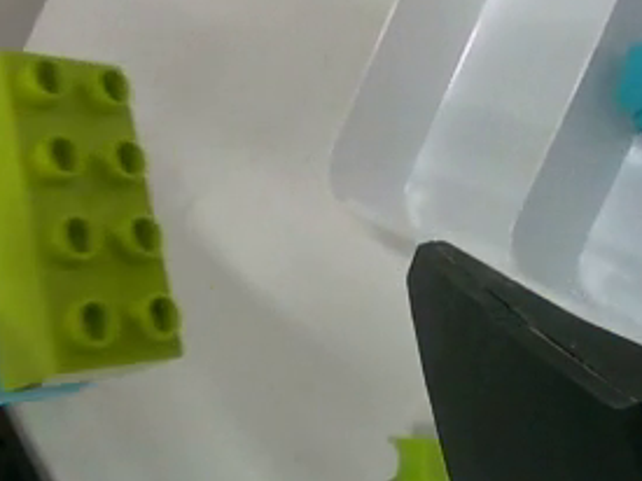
[INFO] farther of the point at 615,220 and the lime brick at 68,211: point at 615,220
[INFO] the point at 271,430 range from camera (centimeters): 38.1
[INFO] larger camera distance the point at 636,255 or the point at 38,36: point at 38,36
[INFO] depth of the point at 566,283 (centimeters): 29.3
[INFO] distance camera to the point at 176,103 (centimeters): 49.1
[INFO] camera range to the point at 159,423 (centimeters): 43.1
[INFO] 3D dist the point at 615,220 to the lime brick at 68,211 (centimeters): 18.3
